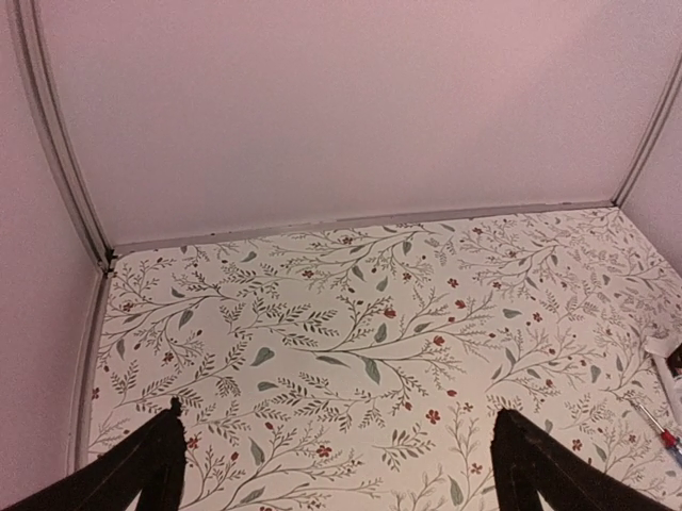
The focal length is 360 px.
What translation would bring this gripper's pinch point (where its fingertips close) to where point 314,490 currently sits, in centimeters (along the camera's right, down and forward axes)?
(-2.3, 18.5, 21.2)

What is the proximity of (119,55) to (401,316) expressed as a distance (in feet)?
1.615

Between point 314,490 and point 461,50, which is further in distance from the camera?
point 461,50

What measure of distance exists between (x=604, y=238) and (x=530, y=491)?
772mm

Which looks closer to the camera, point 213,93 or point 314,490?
point 314,490

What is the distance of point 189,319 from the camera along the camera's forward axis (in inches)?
17.20

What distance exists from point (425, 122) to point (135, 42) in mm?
421

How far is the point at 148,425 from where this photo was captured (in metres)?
0.079

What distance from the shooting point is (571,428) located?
0.353m

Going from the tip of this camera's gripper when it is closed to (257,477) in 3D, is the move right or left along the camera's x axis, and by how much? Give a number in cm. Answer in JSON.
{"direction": "left", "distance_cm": 8.1}

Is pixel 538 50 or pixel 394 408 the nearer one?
pixel 394 408

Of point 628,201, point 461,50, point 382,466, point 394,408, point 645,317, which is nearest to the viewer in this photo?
point 382,466

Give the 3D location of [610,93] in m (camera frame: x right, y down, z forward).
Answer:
(0.547, -0.317, 0.542)

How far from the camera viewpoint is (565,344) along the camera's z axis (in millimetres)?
446

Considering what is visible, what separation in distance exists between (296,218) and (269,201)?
59 millimetres

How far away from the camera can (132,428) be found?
0.324 meters

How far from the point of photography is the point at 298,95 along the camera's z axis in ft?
1.472

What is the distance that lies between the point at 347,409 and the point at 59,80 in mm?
537

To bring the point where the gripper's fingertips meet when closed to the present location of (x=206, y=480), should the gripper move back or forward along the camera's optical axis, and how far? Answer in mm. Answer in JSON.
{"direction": "forward", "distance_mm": 206}

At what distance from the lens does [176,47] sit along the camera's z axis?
362 millimetres

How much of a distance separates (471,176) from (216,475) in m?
0.597

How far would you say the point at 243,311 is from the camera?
45.6cm

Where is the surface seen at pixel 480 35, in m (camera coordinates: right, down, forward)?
(0.205, -0.309, 0.433)

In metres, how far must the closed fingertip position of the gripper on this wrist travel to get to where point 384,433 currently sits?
0.302

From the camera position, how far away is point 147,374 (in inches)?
14.75

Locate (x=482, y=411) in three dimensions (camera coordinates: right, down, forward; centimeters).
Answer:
(16.9, 18.8, 37.5)

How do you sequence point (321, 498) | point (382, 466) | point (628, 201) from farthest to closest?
1. point (628, 201)
2. point (382, 466)
3. point (321, 498)
